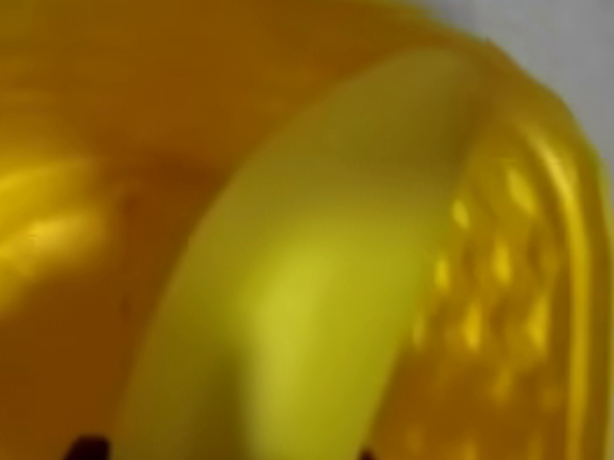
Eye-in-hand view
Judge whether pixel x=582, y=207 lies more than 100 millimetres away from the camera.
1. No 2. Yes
2. Yes
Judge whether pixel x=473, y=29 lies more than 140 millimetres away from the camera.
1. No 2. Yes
2. Yes
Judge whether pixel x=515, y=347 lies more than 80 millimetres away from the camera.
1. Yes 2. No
1. Yes
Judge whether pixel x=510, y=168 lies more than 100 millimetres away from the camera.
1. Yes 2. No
1. Yes
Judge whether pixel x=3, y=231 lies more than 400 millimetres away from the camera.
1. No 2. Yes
1. No
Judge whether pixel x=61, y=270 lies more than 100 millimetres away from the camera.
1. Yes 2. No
1. Yes
